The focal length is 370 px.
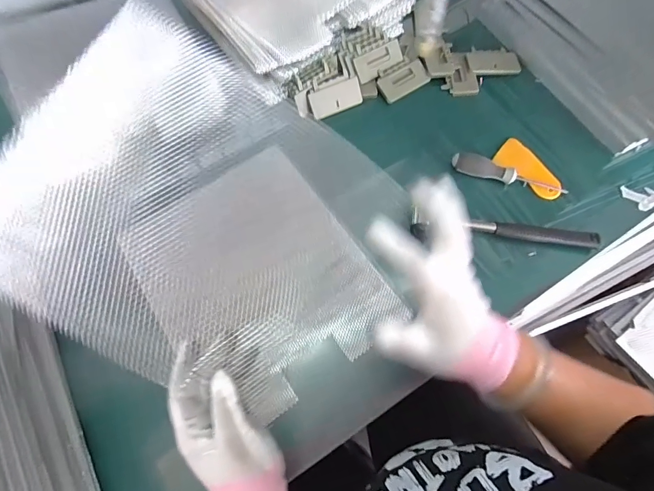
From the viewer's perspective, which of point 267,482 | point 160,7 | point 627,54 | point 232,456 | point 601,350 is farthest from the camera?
point 601,350

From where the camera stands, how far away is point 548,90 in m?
0.614

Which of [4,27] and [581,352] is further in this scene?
[581,352]

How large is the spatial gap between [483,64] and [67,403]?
76.7 centimetres

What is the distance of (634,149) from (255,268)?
57.5 cm

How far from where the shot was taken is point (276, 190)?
1.569 feet

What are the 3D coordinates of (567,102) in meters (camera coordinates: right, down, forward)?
(0.371, -0.221, 0.595)

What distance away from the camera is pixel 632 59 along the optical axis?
48.4 cm

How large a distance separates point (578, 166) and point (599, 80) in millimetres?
143

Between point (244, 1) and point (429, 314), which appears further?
point (244, 1)

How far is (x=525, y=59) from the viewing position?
62.7cm

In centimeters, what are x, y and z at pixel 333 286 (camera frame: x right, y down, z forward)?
(0.8, 5.2, 47.9)

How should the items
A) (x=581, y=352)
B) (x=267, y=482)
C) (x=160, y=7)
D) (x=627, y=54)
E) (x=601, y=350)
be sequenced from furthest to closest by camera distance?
(x=581, y=352), (x=601, y=350), (x=160, y=7), (x=627, y=54), (x=267, y=482)

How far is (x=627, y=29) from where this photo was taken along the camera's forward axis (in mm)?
474

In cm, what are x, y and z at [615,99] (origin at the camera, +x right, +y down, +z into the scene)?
(39.4, -19.9, 52.9)

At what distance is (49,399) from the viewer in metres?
0.410

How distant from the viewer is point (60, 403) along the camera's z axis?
419mm

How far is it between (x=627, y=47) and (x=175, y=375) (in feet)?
2.090

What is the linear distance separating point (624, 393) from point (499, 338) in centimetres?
12.7

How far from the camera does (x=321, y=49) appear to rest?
584 mm

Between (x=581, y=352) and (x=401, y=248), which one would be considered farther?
(x=581, y=352)

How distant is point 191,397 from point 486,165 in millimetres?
484

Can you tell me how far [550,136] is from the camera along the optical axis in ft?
2.133
